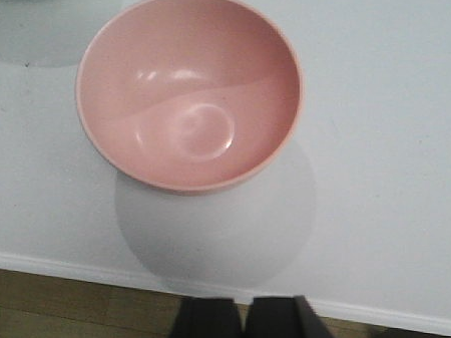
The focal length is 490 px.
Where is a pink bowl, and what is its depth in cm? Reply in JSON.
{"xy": [189, 86], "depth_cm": 35.5}
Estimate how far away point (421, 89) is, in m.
0.372
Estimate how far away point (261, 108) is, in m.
0.334
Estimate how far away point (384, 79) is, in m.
0.373
